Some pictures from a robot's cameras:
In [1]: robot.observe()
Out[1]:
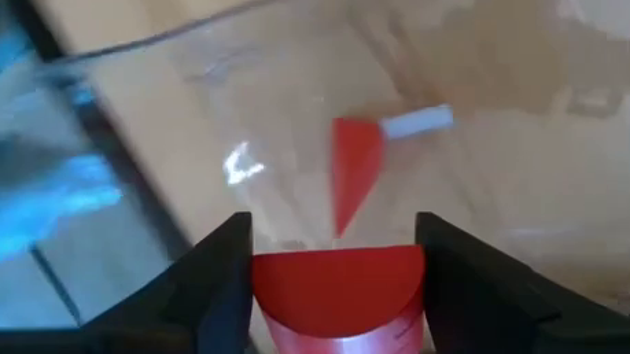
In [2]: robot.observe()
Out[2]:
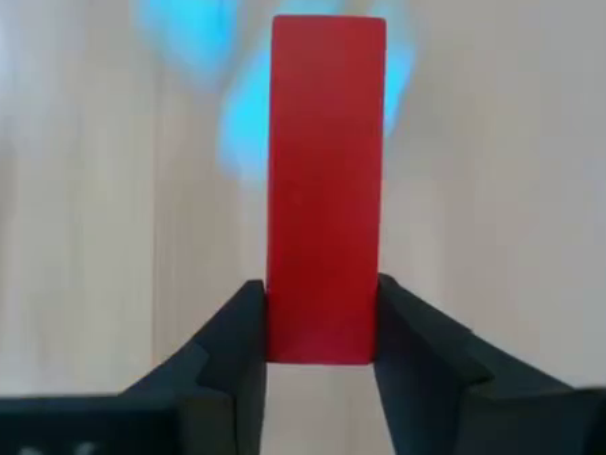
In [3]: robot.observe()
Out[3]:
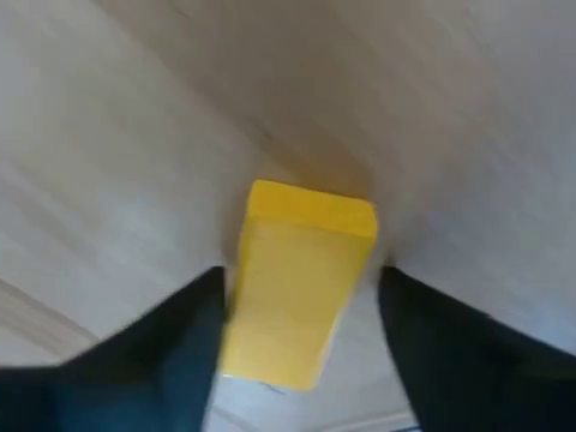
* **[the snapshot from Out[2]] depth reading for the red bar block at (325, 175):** 9.6 centimetres
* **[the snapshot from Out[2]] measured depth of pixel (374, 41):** 9.5 centimetres
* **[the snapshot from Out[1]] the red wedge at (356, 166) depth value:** 22.1 centimetres
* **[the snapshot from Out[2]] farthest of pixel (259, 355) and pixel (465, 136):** pixel (465, 136)
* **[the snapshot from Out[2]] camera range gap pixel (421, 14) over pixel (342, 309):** 16.3 centimetres
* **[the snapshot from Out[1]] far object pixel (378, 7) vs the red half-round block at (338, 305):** pixel (378, 7)
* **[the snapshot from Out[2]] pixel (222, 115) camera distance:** 26.0 centimetres
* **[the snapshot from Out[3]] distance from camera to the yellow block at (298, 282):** 8.9 centimetres
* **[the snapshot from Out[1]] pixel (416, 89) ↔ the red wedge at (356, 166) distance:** 4.7 centimetres
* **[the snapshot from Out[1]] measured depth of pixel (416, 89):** 19.9 centimetres
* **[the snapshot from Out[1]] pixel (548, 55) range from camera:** 17.3 centimetres
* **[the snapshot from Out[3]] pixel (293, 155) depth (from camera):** 8.9 centimetres
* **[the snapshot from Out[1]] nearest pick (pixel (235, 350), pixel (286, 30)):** pixel (235, 350)
